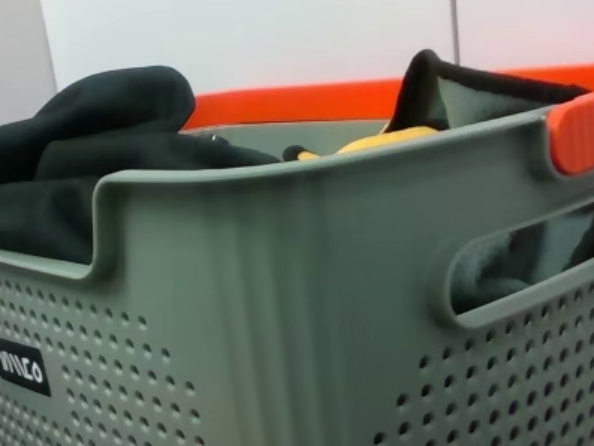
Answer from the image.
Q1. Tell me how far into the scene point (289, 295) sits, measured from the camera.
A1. 285 millimetres.

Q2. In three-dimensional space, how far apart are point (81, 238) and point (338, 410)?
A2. 129 millimetres.

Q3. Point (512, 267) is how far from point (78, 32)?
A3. 513 millimetres.

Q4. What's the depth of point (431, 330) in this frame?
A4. 312 millimetres.

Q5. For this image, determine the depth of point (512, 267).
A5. 387 millimetres.

